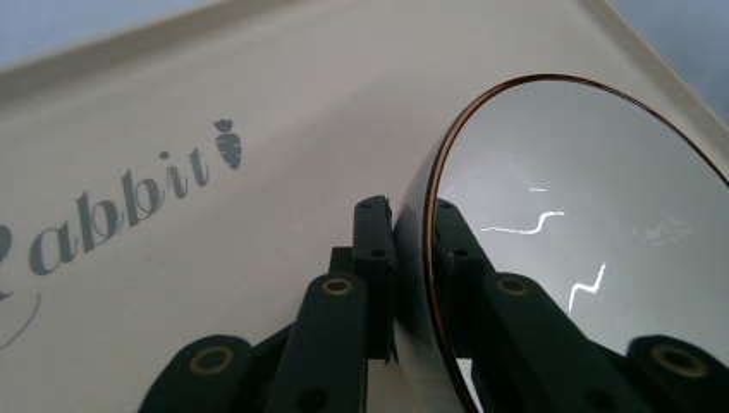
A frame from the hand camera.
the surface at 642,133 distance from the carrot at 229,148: 128 mm.
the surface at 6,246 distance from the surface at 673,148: 184 mm.
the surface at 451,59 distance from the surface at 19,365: 200 mm.
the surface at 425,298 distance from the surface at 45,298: 105 mm.
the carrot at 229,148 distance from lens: 135 mm.
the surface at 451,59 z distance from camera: 189 mm.
